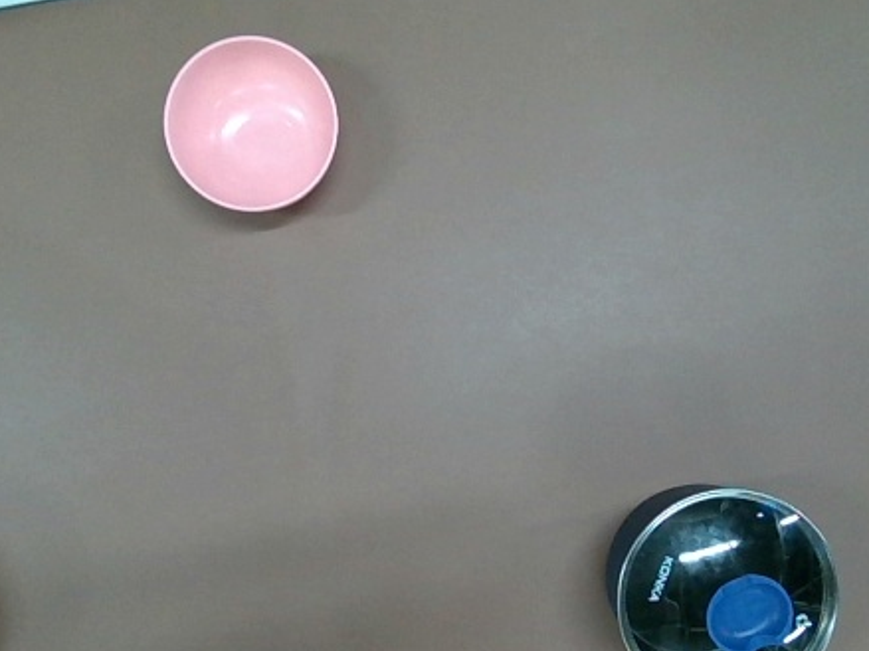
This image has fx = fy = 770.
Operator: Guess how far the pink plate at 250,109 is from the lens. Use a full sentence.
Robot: Along the camera's viewing axis, the pink plate at 250,109 is 63.7 cm out.
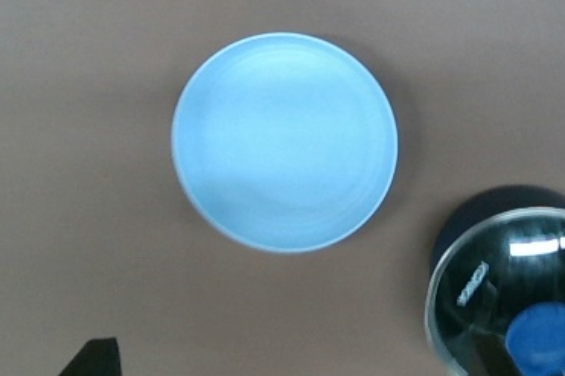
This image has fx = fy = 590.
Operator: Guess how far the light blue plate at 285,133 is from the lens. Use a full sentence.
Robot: Along the camera's viewing axis, the light blue plate at 285,133 is 54.2 cm out.
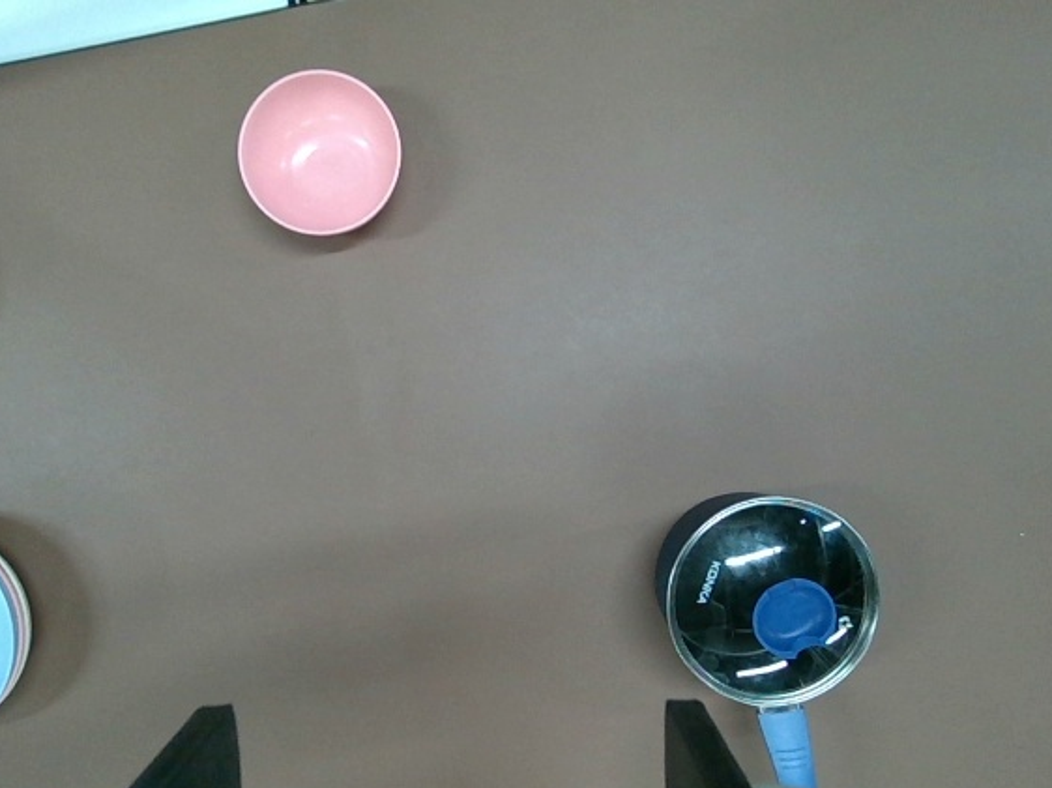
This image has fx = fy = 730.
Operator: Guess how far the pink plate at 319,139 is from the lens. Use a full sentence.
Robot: Along the camera's viewing axis, the pink plate at 319,139 is 64.0 cm out.
